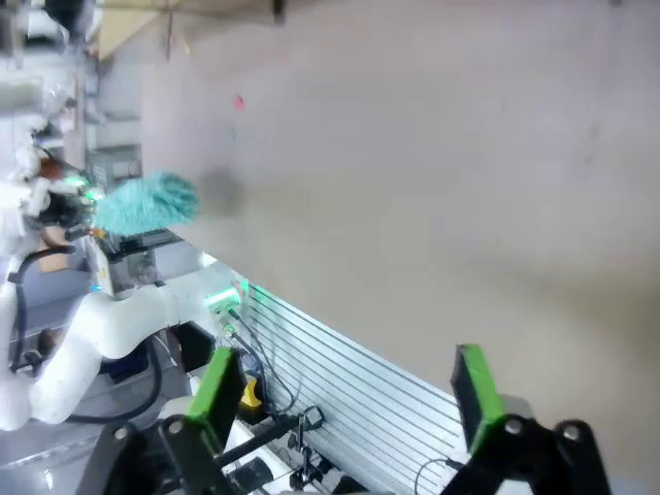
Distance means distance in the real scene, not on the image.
the spot at (266, 206) to the spot at (491, 28) straight line	0.377 meters
the spot at (434, 472) distance from lens	0.593 meters
measured depth of the spot at (491, 28)	0.251 meters
camera depth of the spot at (466, 142)	0.298 meters
distance camera to the spot at (526, 244)	0.281 meters
depth gap the spot at (266, 206) vs the spot at (489, 150)	0.242 meters
viewer distance to the spot at (99, 136)	3.317 meters
